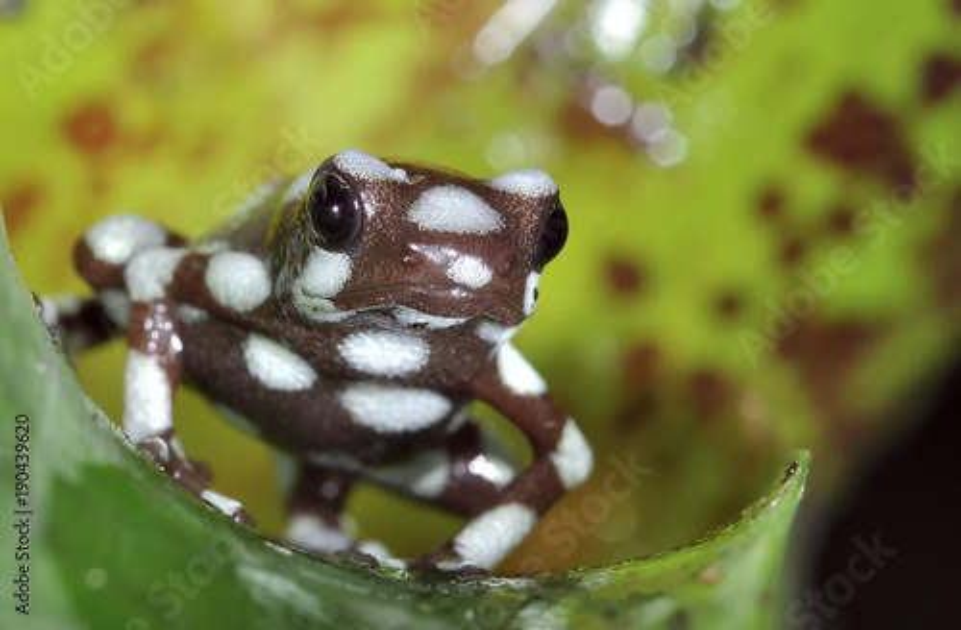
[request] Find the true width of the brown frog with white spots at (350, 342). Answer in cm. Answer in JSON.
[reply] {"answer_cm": 1.5}
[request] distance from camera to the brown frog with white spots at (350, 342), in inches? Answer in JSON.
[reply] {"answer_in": 2.2}
